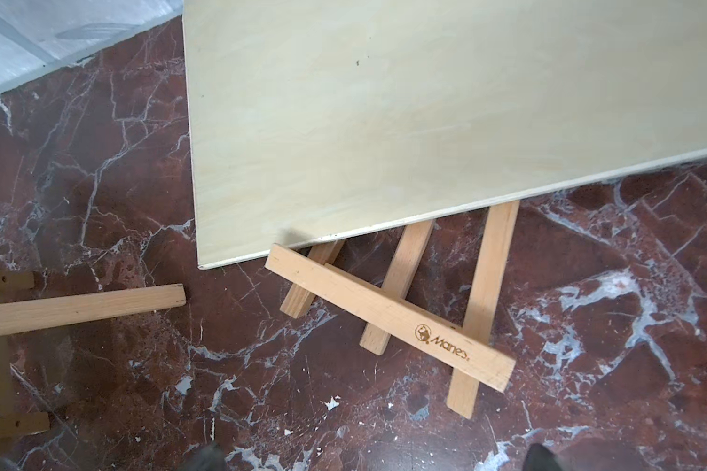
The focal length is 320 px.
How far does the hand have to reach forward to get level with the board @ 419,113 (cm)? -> Approximately 19.9 cm
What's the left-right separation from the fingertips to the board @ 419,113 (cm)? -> 3.3 cm to the right
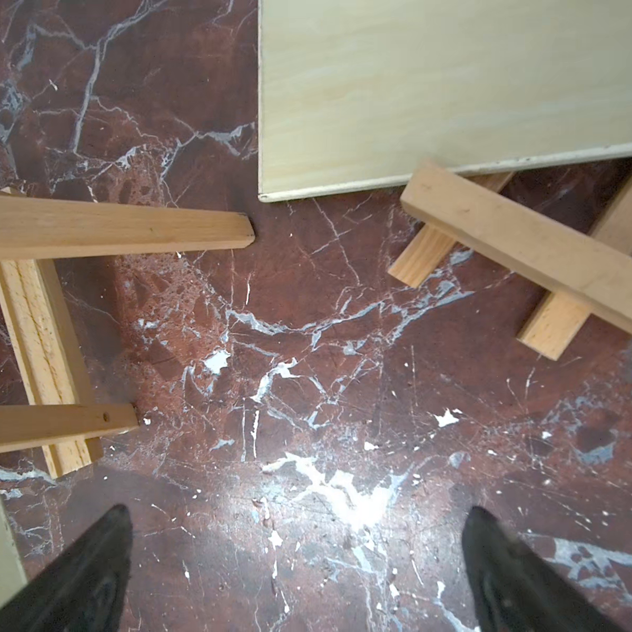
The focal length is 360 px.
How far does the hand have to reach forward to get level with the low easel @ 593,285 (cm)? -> Approximately 7.8 cm
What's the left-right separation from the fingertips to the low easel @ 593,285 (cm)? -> 12.5 cm to the right
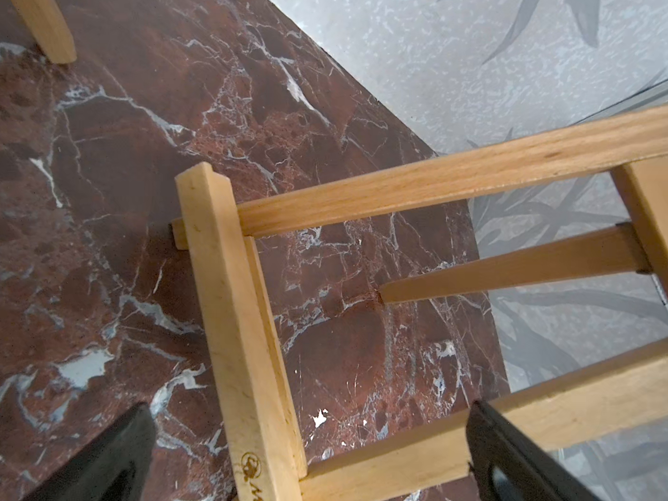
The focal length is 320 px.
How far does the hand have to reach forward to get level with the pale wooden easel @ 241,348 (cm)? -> Approximately 5.1 cm
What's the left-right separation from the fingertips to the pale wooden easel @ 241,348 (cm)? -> 3.3 cm to the left
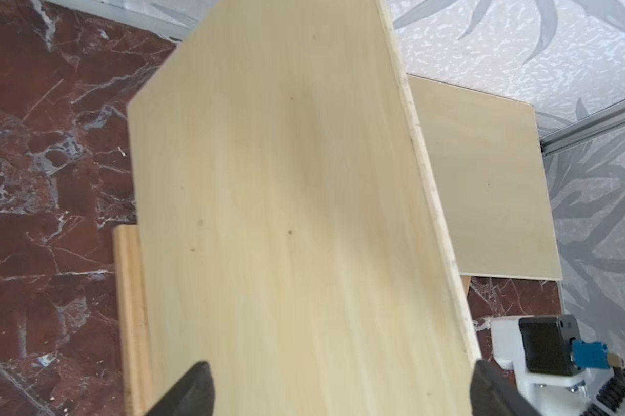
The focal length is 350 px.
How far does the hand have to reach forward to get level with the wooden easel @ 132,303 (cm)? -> Approximately 18.4 cm
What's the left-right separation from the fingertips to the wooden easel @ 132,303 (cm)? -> 20.0 cm to the left
